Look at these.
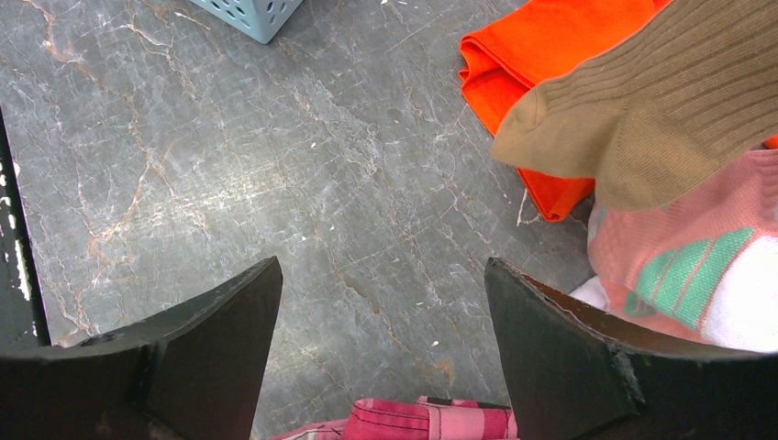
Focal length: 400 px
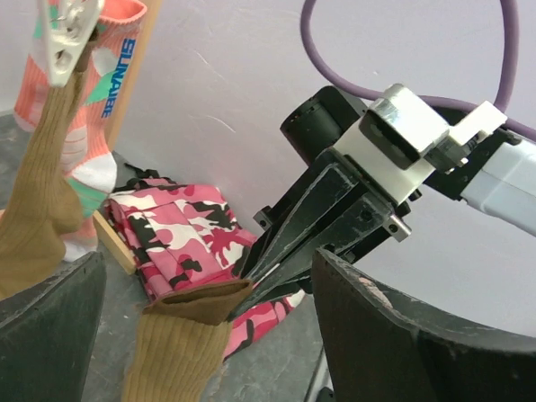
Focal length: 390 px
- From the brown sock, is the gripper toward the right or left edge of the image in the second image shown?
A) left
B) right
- B
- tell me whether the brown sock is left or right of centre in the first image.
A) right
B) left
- A
